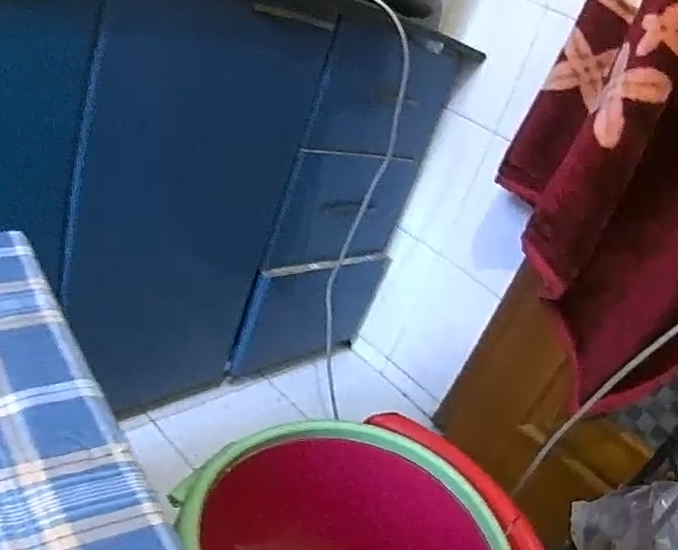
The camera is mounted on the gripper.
Of the surface at (24, 139) and the surface at (311, 494), the camera is closer to the surface at (311, 494).
Of the surface at (584, 95) and the surface at (314, 412), nearest the camera position is the surface at (584, 95).
The camera is separated from the surface at (509, 229) by 113.0 cm.
The camera is separated from the surface at (197, 365) by 102.1 cm.
The surface at (505, 426) lies at roughly 104.3 cm from the camera.
